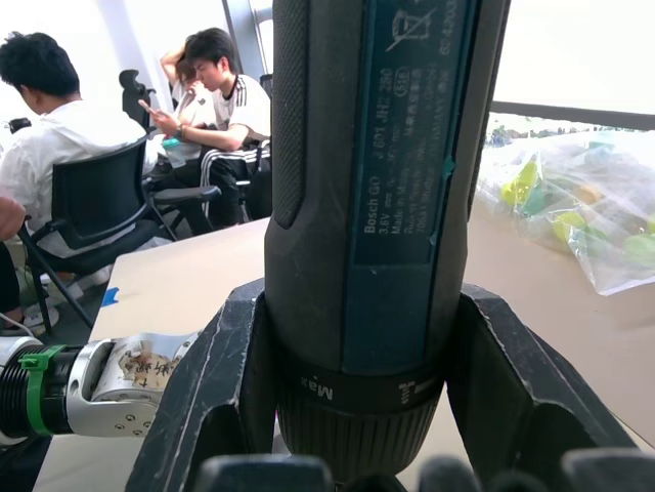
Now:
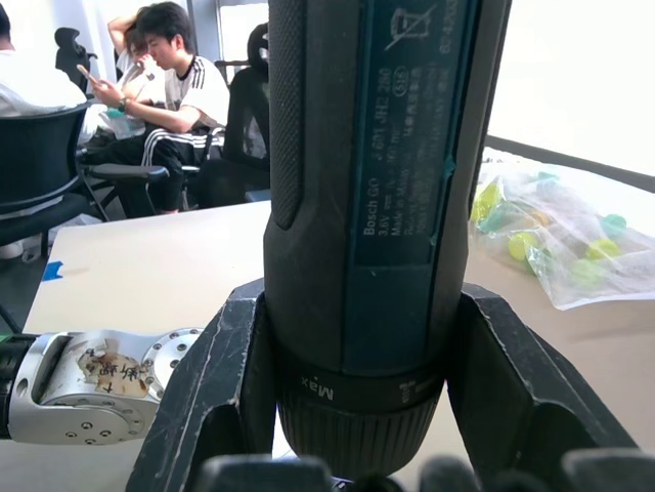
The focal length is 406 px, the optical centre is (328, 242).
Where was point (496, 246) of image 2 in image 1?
[538, 230]
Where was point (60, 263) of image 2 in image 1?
[117, 289]
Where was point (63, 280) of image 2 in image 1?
[119, 304]
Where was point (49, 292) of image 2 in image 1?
[106, 316]
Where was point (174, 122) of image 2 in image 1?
[225, 141]
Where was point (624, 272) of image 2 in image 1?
out of view
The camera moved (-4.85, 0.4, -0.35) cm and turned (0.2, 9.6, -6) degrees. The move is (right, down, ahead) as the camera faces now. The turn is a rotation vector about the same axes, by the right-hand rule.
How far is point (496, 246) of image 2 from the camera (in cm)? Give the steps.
Match in image 1: (538, 230)
Lens distortion: small
With the camera's turn undone = (538, 230) rotated by (-0.2, -9.6, 6) degrees = (458, 249)
Parallax in x = 458 - 496 = -38 px
Pixels from centre = 458 - 328 = 130 px
Depth = (focal length × move right - pixels from centre × move ahead) / parallax = (406 × (-4.85) - 130 × (-0.35)) / (-38) = (-1969.1 - (-45.5)) / (-38) = -1923.6 / (-38) = 50.6 cm
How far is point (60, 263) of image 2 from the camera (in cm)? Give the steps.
Match in image 1: (117, 289)
Lens distortion: small
With the camera's turn undone = (117, 289) rotated by (-0.2, -9.6, 6) degrees = (17, 267)
Parallax in x = 17 - 60 = -43 px
Pixels from centre = 17 - 328 = -311 px
Depth = (focal length × move right - pixels from centre × move ahead) / parallax = (406 × (-4.85) - (-311) × (-0.35)) / (-43) = (-1969.1 - 108.85) / (-43) = -2077.95 / (-43) = 48.3 cm
